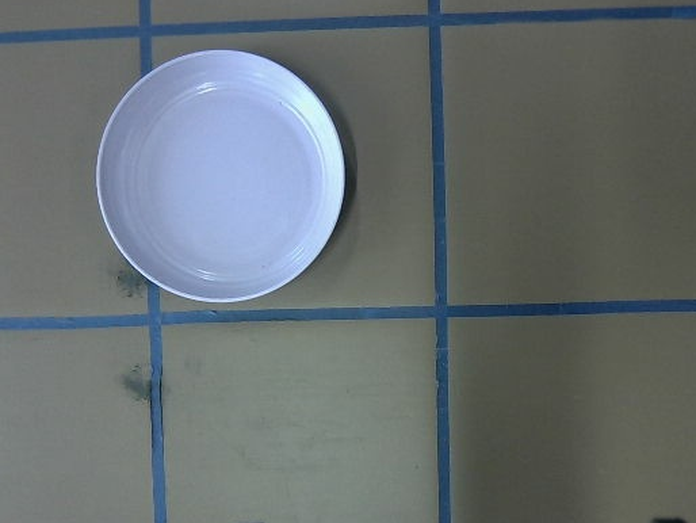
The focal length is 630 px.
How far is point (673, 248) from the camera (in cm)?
50.9
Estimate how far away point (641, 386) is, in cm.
51.2
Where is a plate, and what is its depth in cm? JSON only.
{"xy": [221, 156], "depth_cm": 51.5}
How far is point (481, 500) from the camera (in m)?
0.519
